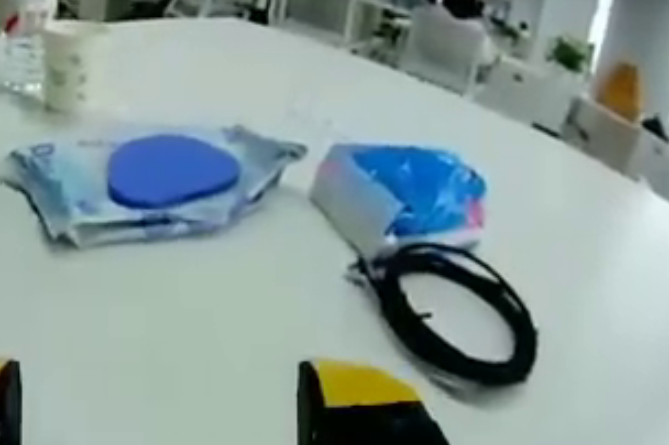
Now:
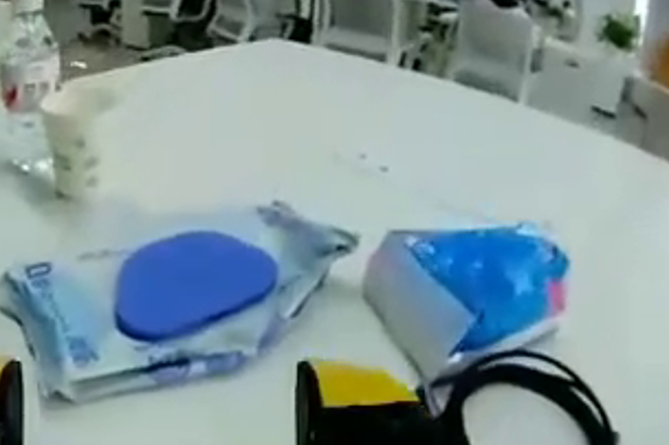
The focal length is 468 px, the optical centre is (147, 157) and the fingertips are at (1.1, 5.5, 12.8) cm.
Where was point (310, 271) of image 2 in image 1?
[267, 169]
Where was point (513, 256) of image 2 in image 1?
[437, 171]
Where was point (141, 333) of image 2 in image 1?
[131, 202]
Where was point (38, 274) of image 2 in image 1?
[42, 153]
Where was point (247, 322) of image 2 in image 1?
[217, 203]
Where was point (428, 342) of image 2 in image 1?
[366, 229]
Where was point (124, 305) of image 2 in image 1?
[115, 180]
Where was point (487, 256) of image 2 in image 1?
[413, 160]
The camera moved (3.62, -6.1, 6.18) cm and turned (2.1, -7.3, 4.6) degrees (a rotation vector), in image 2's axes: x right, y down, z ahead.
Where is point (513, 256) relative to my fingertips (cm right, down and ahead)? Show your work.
In image 1: (437, 171)
Lens distortion: too large to triangulate
Depth by eye ~ 21.8 cm
Right of the camera ~ 22.6 cm
Down from the camera ~ 6.1 cm
Offset = (right, down, depth) - fingertips = (22.6, 6.1, 21.8) - (1.1, 5.5, 12.8) = (21.5, 0.6, 9.0) cm
Would closing now pinch that exact spot? no
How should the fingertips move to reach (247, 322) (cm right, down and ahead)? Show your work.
In image 1: (217, 203)
Lens distortion: too large to triangulate
Depth by eye ~ 26.3 cm
Right of the camera ~ 6.0 cm
Down from the camera ~ 9.9 cm
Offset = (right, down, depth) - fingertips = (6.0, 9.9, 26.3) - (1.1, 5.5, 12.8) = (4.9, 4.4, 13.5) cm
Would closing now pinch that exact spot? no
